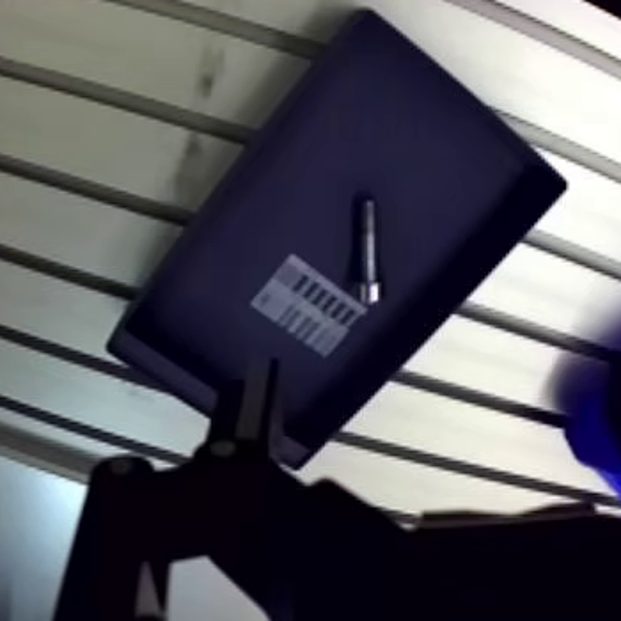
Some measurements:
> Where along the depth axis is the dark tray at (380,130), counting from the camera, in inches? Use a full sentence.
From the lens, the dark tray at (380,130) is about 12.5 inches away.
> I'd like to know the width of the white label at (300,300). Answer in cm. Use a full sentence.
From the image, the width of the white label at (300,300) is estimated at 4.8 centimetres.
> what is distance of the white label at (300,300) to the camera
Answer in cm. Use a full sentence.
Seen from the camera, the white label at (300,300) lies at a depth of 35.1 centimetres.
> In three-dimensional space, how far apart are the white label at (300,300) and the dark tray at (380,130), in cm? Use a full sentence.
A string stretched from the white label at (300,300) to the dark tray at (380,130) would measure 9.6 centimetres.
